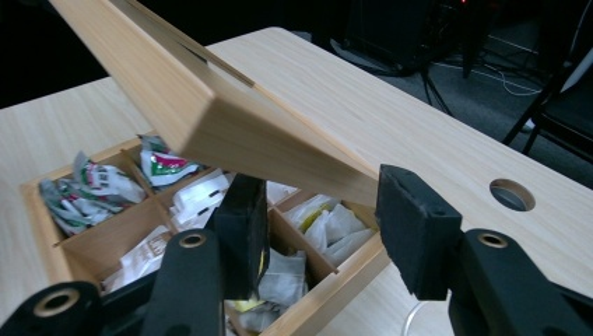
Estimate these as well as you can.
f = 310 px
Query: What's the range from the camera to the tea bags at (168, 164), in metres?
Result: 0.278 m.
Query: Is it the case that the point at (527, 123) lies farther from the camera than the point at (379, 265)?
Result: Yep.
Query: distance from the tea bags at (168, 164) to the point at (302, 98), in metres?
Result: 0.259 m.
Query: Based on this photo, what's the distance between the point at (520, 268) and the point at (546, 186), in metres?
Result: 0.409 m.
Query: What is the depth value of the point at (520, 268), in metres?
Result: 0.058 m.
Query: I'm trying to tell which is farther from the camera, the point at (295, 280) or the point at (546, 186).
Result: The point at (546, 186).
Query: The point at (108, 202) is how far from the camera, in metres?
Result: 0.242 m.
